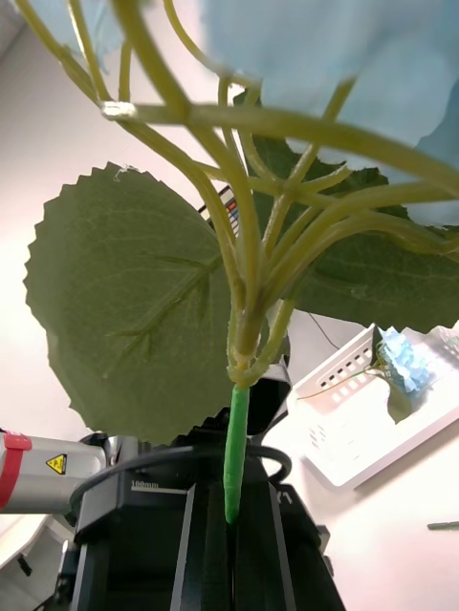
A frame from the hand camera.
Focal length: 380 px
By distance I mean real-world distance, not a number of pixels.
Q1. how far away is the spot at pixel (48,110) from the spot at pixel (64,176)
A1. 0.397 meters

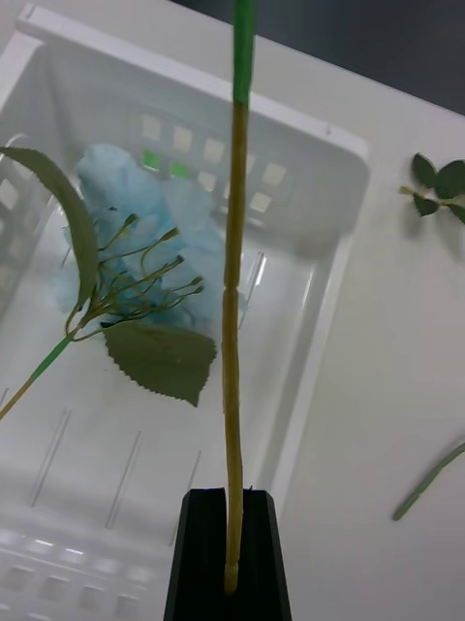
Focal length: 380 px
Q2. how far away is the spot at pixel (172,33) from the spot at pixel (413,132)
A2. 0.281 meters

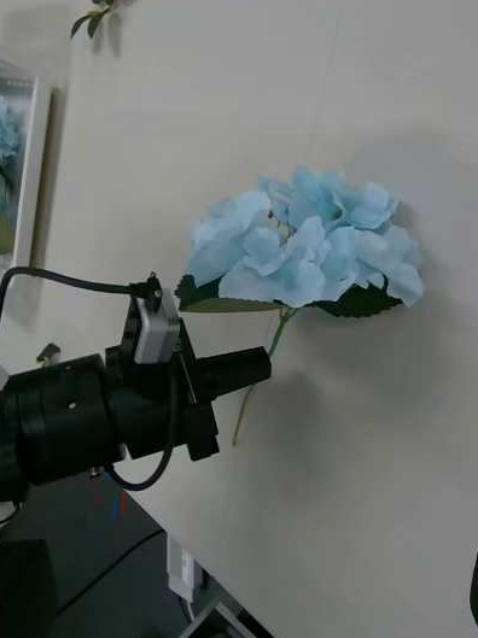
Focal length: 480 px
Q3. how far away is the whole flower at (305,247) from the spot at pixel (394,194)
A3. 0.112 meters

